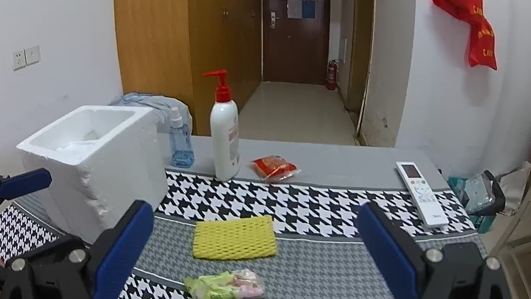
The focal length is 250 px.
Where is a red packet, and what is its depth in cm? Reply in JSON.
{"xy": [274, 167], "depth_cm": 45.5}
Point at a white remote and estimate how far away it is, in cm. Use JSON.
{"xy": [420, 192], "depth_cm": 36.7}
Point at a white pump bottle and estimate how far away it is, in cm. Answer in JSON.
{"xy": [224, 135], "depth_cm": 42.0}
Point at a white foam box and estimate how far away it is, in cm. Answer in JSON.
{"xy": [93, 163], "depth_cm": 23.8}
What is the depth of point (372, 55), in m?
1.823
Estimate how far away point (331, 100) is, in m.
3.192
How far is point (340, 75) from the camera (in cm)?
330.7
